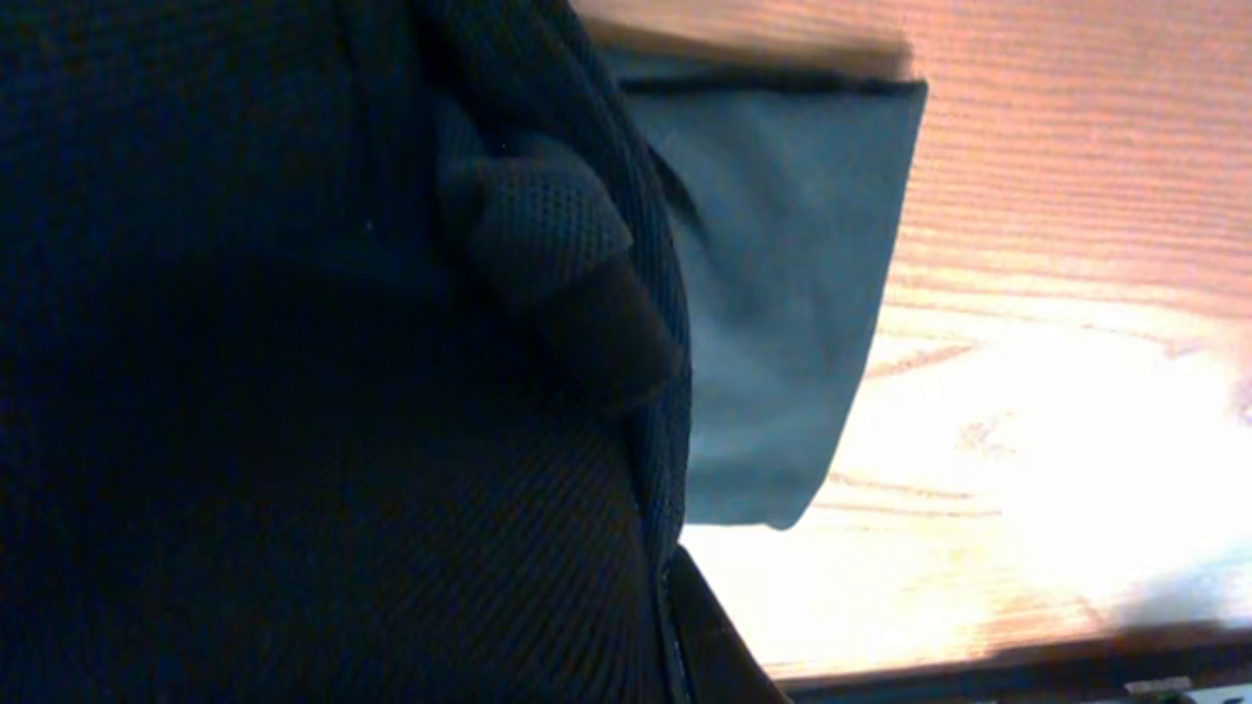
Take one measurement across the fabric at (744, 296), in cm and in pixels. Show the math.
Real span ≈ 16.2 cm
Opposite edges: (722, 523), (766, 72)
Span in the image = sqrt((766 - 722)^2 + (523 - 72)^2) = 453 px
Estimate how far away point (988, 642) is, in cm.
35.1
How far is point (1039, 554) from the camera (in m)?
0.325
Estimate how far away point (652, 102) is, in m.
0.188
